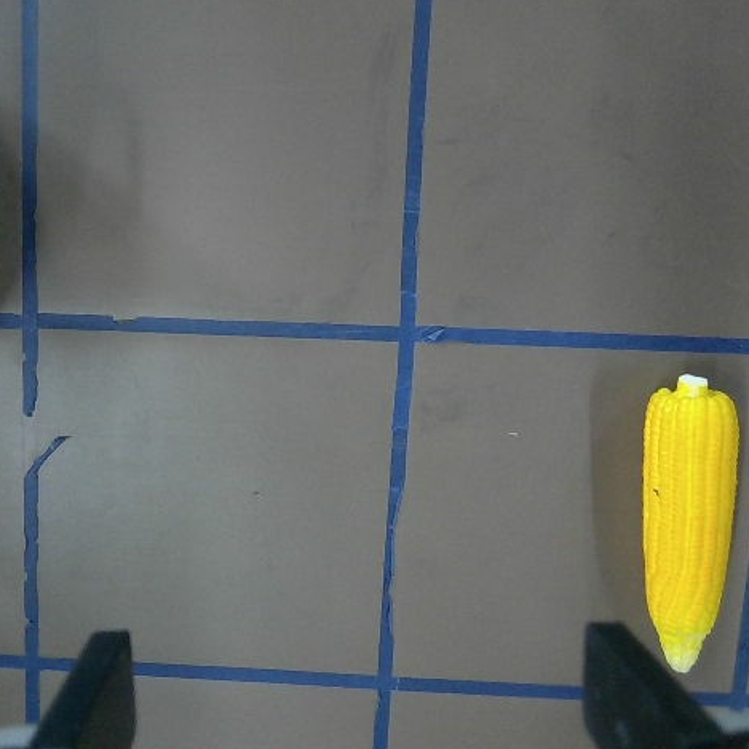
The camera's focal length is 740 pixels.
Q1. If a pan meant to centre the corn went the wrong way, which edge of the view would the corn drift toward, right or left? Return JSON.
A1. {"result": "right"}

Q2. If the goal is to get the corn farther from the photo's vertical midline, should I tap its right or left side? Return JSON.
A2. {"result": "left"}

